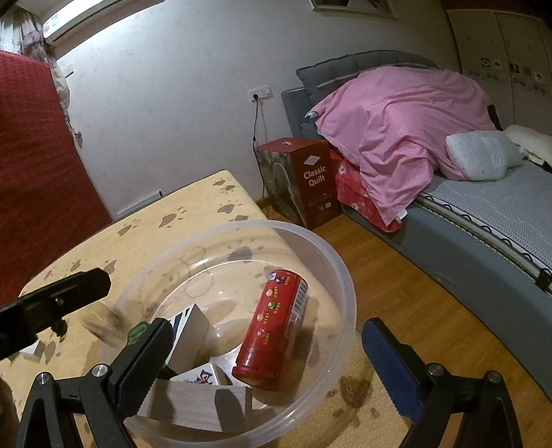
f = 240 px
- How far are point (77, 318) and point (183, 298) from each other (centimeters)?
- It's about 20.2 centimeters.
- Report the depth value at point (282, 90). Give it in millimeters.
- Somewhere near 1636 millimeters.
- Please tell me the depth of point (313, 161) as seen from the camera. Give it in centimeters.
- 135.1 centimeters, roughly.
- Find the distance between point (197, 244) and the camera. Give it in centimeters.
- Close to 26.6 centimeters.
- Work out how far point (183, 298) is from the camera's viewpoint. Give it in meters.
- 0.231 meters or so.
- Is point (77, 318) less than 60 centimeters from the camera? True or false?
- True.
